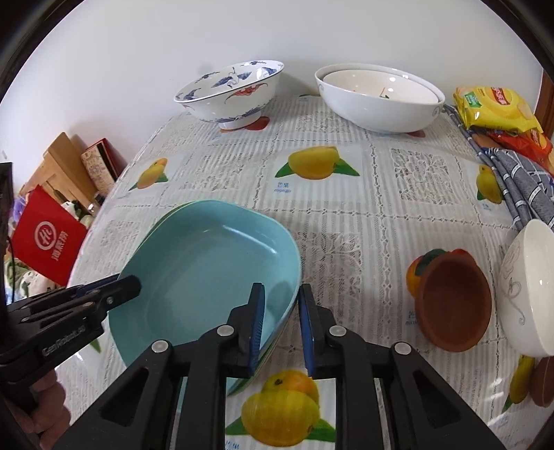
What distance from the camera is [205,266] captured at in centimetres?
16.4

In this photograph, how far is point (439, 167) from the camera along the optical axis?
20.1 centimetres

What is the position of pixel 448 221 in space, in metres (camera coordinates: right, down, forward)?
(0.169, -0.006, 0.162)

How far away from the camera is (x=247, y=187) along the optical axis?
0.225 meters

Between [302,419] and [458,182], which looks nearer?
[302,419]

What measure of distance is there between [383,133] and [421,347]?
0.257 meters

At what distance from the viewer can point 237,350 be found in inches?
2.68

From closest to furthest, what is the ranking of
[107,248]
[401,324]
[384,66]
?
1. [401,324]
2. [107,248]
3. [384,66]

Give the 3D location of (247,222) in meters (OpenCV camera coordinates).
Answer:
(-0.022, -0.002, 0.159)

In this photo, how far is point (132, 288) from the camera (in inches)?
5.42

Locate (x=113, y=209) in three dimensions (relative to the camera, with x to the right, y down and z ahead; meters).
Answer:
(-0.257, -0.028, 0.265)

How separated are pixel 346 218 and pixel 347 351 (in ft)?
0.452

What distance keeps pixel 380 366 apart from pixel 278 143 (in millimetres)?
264

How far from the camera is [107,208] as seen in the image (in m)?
0.272

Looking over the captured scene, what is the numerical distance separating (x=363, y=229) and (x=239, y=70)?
0.365 meters

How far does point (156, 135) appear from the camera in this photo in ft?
1.257

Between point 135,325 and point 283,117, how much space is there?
0.335m

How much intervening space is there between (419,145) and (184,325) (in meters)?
0.329

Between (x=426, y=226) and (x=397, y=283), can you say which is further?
(x=426, y=226)

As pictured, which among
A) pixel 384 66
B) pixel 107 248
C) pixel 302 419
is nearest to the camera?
pixel 302 419

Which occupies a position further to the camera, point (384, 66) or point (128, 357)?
point (384, 66)

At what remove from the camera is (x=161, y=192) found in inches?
10.08

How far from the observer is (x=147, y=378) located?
0.148 ft
